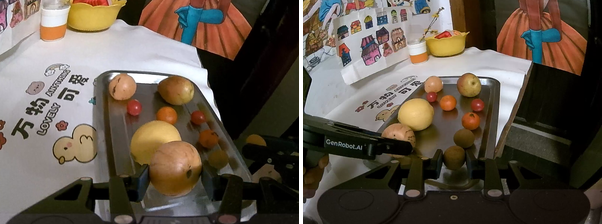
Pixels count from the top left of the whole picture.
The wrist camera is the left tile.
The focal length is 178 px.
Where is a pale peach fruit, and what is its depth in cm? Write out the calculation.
Position in the image: (122, 86)
Edges: (112, 97), (132, 77)
Apparent size = √((132 - 112)² + (97 - 77)²) = 28 px
Actual size ≈ 4.7 cm
Depth = focal length × actual size / apparent size = 178 × 4.7 / 28 = 29.9 cm
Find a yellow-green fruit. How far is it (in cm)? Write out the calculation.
Position in the image: (176, 90)
Edges: (157, 90), (194, 90)
Apparent size = 194 - 157 = 37 px
Actual size ≈ 6.7 cm
Depth = focal length × actual size / apparent size = 178 × 6.7 / 37 = 32.2 cm
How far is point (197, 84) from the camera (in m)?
0.425
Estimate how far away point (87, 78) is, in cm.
30.4
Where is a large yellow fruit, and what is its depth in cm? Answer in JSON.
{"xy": [154, 137], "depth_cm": 19.2}
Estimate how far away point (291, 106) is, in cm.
68.9
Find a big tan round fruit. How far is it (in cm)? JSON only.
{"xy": [175, 167], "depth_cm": 13.2}
